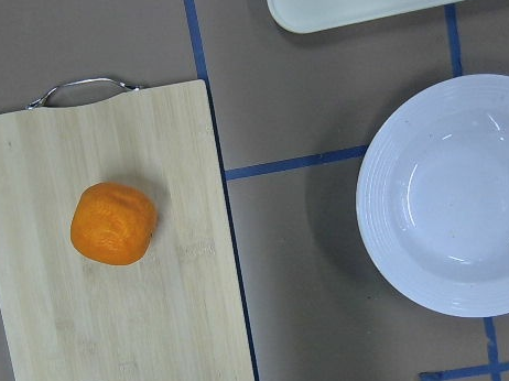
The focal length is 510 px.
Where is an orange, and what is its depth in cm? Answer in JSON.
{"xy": [112, 221], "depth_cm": 44.3}
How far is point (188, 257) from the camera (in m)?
0.509
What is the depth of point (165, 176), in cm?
50.2
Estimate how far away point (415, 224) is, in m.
0.492
